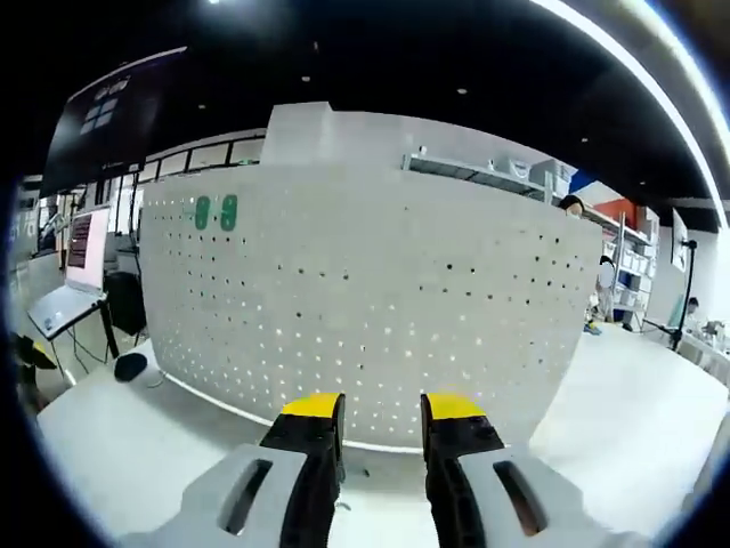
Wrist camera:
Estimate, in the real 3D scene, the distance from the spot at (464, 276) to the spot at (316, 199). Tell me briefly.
Approximately 17.3 centimetres.
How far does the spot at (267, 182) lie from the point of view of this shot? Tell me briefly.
It's roughly 23.1 centimetres from the lens.
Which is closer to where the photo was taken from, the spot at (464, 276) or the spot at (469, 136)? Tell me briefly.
The spot at (464, 276) sits closer.
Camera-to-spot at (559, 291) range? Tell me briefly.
About 23.5 centimetres from the camera.
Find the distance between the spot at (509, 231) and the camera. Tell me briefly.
Somewhere near 22.6 centimetres.
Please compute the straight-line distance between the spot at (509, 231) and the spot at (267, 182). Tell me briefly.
About 26.8 centimetres.
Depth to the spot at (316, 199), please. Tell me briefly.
The camera is 23.2 centimetres from the spot at (316, 199).
